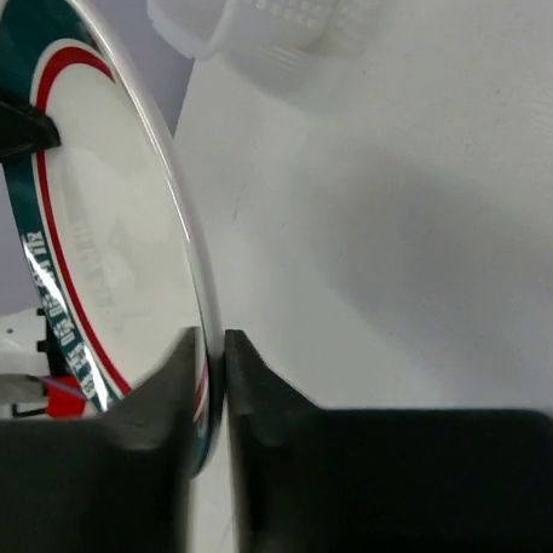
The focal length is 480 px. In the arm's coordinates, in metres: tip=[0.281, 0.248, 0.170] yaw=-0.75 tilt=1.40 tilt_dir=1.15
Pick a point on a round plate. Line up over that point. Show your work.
Round plate: at (110, 235)
Spot straight below the gripper: (532, 371)
Gap right in the picture ≈ -0.066 m
Gap up in the picture ≈ 0.059 m
Picture right, in the arm's axes = (cos(yaw), sin(yaw)) = (cos(-0.75), sin(-0.75)) = (0.732, -0.682)
Picture up, in the arm's axes = (-sin(yaw), cos(yaw)) = (0.682, 0.732)
Move = gap right × picture right + gap up × picture up = -0.066 × (0.732, -0.682) + 0.059 × (0.682, 0.732) = (-0.008, 0.088) m
Goal = tip + move = (0.281, 0.248) + (-0.008, 0.088) = (0.273, 0.336) m
Distance to move = √((-0.008)² + 0.088²) = 0.088 m
Already lined up (within 0.02 m)? 0.088 ≥ 0.02, so no
